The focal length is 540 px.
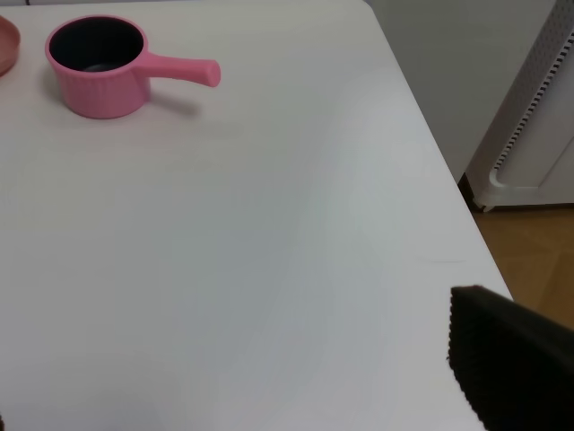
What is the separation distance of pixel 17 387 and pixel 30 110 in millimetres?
295

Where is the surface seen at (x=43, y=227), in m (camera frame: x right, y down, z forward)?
(-0.204, 0.007, 0.461)

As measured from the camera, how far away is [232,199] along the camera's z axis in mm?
488

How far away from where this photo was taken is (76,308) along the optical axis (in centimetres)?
41.5

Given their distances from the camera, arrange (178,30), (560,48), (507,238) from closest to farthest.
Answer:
(178,30), (560,48), (507,238)

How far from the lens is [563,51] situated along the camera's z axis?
3.376 ft

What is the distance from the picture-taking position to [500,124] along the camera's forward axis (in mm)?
1250

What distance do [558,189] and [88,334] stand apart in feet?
4.219

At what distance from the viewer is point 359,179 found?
51.0 centimetres

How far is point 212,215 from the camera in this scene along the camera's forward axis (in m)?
0.475

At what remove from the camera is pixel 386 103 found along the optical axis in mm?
580

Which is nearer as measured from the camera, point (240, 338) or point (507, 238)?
point (240, 338)

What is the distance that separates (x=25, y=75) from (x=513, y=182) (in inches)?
44.52

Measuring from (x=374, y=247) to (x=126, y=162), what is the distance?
9.63 inches

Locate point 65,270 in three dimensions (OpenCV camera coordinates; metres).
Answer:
(-0.176, 0.041, 0.435)

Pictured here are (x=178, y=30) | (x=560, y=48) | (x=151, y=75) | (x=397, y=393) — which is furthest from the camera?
(x=560, y=48)

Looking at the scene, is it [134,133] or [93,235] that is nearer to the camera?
[93,235]

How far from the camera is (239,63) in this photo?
615mm

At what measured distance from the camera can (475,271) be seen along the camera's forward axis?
44.8 centimetres

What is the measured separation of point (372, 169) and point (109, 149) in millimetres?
253

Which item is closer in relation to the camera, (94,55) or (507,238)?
(94,55)

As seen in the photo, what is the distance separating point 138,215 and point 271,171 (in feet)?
0.420

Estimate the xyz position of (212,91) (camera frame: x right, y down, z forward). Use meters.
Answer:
(-0.078, -0.137, 0.583)
